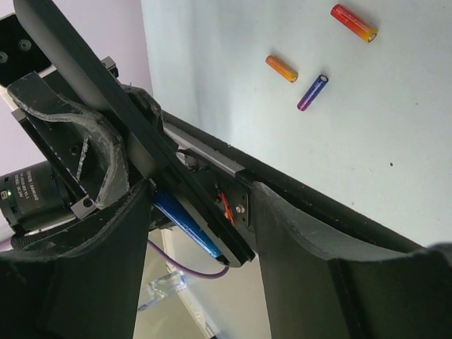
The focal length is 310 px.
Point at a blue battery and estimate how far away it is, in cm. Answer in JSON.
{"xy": [322, 80], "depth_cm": 28.8}
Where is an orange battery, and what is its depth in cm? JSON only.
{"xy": [353, 23], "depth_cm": 24.4}
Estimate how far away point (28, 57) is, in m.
0.221
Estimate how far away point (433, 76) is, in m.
0.214
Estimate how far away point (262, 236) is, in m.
0.115
